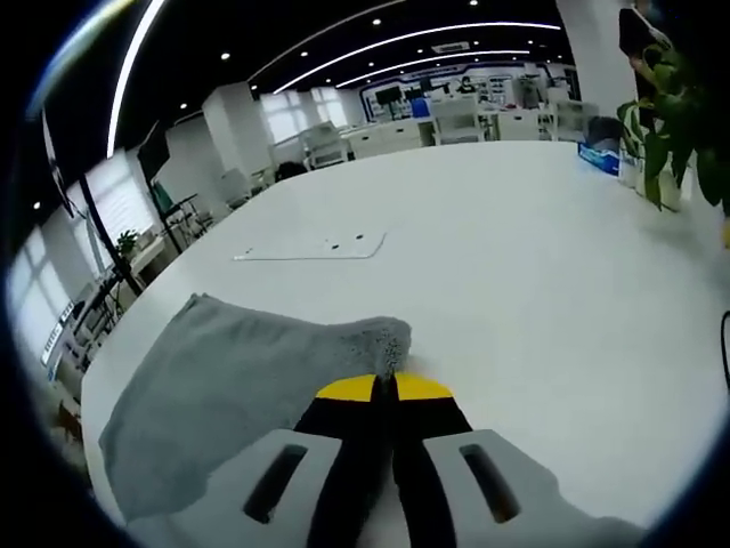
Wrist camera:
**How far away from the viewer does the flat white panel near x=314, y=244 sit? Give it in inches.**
Maybe 13.1 in.

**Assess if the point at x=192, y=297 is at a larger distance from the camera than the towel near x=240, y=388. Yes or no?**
Yes.

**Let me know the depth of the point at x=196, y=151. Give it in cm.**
It's roughly 319.3 cm from the lens.

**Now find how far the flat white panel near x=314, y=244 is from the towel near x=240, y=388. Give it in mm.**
The distance is about 227 mm.

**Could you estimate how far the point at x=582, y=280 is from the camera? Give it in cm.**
Around 15.2 cm.

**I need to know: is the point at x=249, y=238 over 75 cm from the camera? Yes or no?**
No.

